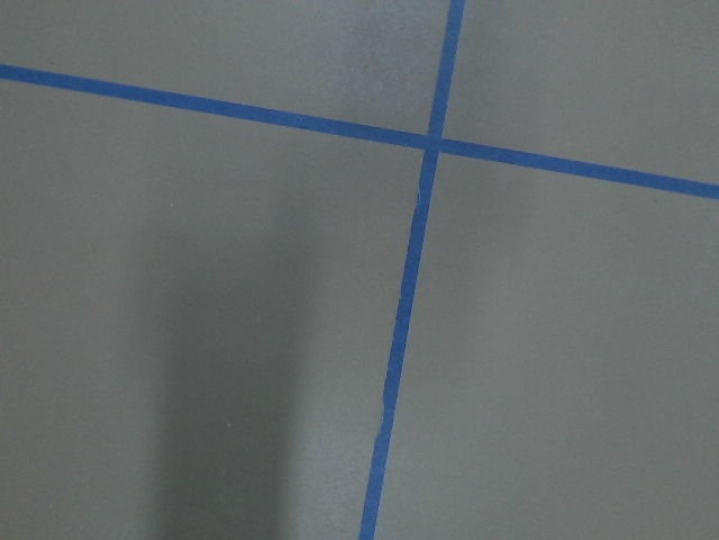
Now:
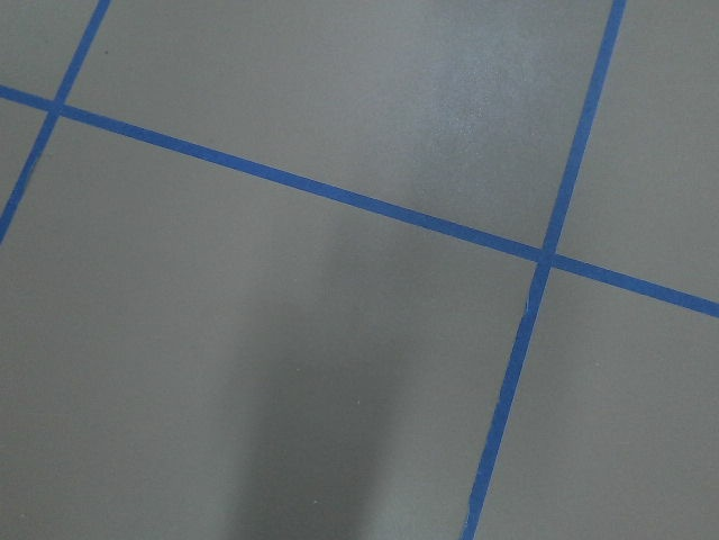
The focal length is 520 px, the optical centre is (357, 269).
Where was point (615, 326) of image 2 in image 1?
[508, 205]
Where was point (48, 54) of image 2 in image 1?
out of view
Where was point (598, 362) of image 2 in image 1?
[495, 243]
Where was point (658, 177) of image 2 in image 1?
[539, 43]
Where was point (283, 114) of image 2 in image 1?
[130, 22]
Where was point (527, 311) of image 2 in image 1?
[419, 201]
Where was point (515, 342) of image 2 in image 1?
[410, 235]
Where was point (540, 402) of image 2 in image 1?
[442, 291]
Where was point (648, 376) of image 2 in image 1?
[545, 249]
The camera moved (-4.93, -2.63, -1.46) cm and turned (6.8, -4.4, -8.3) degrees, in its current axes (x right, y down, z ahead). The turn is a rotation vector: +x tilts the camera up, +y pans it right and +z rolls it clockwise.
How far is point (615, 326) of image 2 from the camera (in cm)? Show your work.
Same point in image 1: (508, 205)
Lens distortion: small
Corrected for the turn = (508, 205) rotated by (-6.8, 4.4, 8.3) degrees = (555, 292)
Shift in x = 555 − 615 = -60 px
Pixels from centre = 555 − 357 = 198 px
Depth = (focal length × move right − pixels from centre × move ahead) / shift = (520 × (-4.93) − 198 × (-1.46)) / (-60) = (-2563.6 − (-289.08)) / (-60) = -2274.52 / (-60) = 37.9 cm
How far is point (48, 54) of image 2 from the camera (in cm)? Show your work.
Same point in image 1: out of view, so can't triangulate
Depth ≈ 43.1 cm
